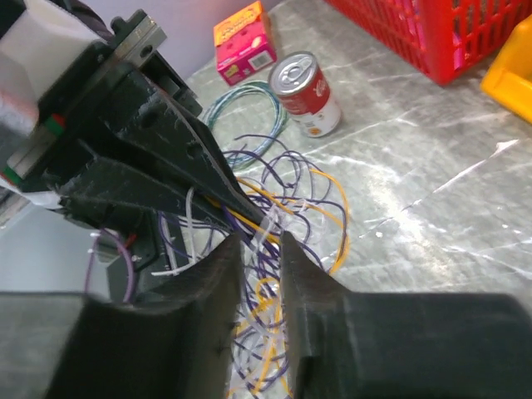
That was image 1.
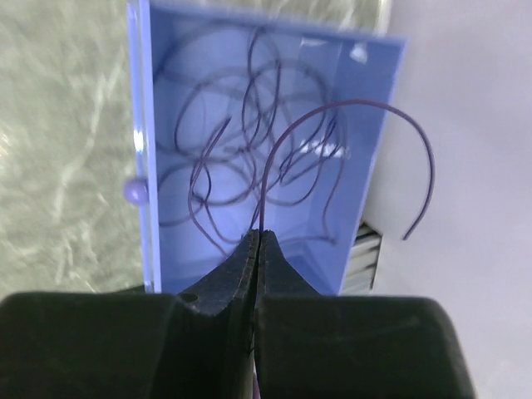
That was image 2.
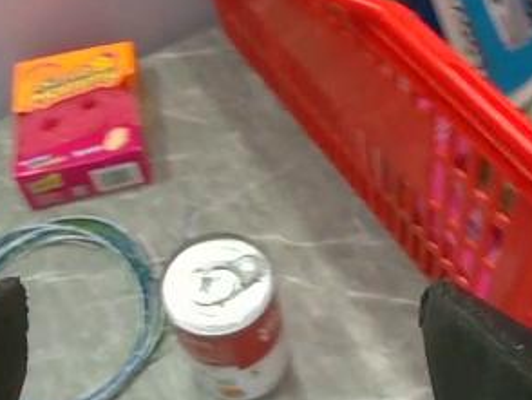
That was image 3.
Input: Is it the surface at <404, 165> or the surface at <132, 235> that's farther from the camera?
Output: the surface at <132, 235>
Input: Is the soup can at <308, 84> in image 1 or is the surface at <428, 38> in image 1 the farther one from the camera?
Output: the soup can at <308, 84> in image 1
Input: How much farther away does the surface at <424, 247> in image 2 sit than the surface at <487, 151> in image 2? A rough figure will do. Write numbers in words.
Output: three inches
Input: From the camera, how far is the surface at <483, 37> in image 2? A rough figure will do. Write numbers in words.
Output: ten inches
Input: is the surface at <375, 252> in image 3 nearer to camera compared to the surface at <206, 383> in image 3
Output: no
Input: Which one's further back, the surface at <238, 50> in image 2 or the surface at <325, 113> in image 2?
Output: the surface at <325, 113> in image 2
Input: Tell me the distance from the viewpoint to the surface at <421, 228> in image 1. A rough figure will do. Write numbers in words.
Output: fourteen inches
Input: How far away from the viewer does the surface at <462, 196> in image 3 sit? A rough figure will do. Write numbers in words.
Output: fourteen inches
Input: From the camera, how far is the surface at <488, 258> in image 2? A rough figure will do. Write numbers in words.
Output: twelve inches
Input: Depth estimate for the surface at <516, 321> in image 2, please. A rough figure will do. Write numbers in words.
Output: eleven inches
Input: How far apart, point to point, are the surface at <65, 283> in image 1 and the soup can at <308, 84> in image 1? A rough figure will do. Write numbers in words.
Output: twenty-three inches
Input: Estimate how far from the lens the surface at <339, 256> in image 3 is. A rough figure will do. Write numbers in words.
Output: twenty inches
